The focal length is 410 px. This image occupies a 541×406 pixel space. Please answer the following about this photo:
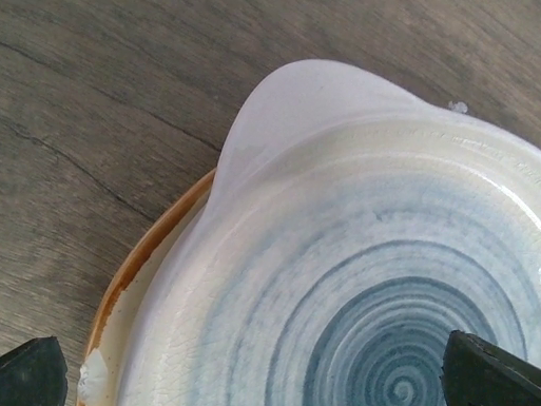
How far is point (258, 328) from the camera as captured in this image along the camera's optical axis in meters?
0.127

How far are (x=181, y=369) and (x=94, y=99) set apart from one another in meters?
0.092

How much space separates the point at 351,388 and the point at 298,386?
19 mm

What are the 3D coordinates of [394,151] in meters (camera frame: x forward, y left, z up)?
(0.137, -0.040, 0.017)

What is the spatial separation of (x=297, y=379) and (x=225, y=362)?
2.5 centimetres

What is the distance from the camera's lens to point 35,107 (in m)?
0.131

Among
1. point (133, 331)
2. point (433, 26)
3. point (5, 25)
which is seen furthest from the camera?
point (433, 26)

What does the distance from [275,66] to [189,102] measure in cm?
3.6

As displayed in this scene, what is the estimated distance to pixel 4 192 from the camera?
0.419 ft

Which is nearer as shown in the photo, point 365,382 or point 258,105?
point 258,105

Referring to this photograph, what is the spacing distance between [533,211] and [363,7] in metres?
0.102

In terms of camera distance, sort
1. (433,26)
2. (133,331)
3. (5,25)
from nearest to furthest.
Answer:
1. (133,331)
2. (5,25)
3. (433,26)

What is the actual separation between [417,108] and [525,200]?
60 mm

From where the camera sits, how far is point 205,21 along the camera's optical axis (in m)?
0.149

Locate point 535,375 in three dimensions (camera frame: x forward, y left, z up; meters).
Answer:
(0.071, -0.045, -0.029)

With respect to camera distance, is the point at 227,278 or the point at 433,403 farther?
the point at 433,403

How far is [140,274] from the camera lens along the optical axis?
11.5 cm

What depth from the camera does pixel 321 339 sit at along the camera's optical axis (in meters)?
0.134

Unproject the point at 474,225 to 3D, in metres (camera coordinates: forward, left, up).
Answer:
(0.151, -0.073, -0.008)

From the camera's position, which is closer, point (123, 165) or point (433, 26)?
point (123, 165)

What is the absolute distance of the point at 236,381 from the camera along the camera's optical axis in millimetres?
125

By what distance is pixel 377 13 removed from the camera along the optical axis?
17.2 centimetres

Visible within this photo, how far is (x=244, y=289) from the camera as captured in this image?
0.126 m
